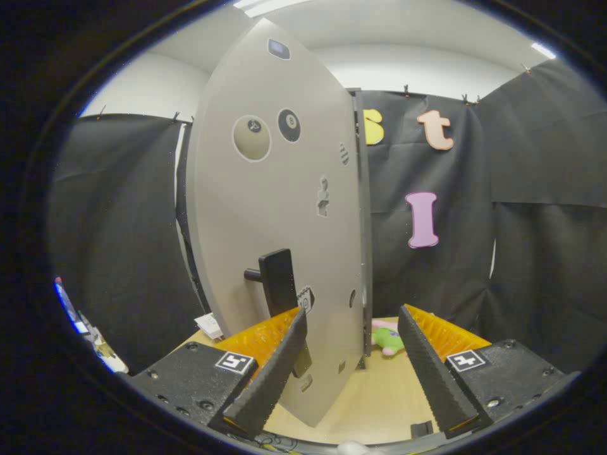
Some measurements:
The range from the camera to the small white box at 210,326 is 73.1 cm.
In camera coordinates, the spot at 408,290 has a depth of 90.8 cm.
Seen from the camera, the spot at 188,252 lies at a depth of 122.6 cm.
